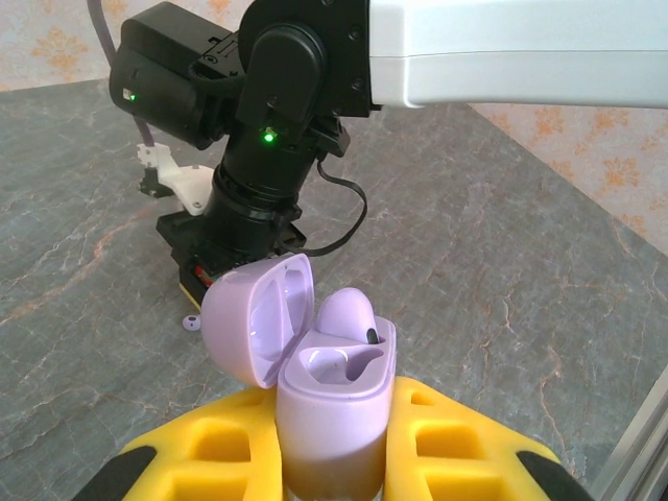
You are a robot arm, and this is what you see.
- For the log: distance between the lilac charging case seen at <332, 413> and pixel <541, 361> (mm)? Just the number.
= 432
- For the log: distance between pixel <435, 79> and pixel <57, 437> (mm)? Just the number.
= 332
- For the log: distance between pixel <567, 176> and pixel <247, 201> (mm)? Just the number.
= 656
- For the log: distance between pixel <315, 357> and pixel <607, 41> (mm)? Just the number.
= 172
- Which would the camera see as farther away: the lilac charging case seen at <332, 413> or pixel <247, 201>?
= pixel <247, 201>
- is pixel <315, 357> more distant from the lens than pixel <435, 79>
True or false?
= false
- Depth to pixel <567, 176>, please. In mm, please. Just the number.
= 714
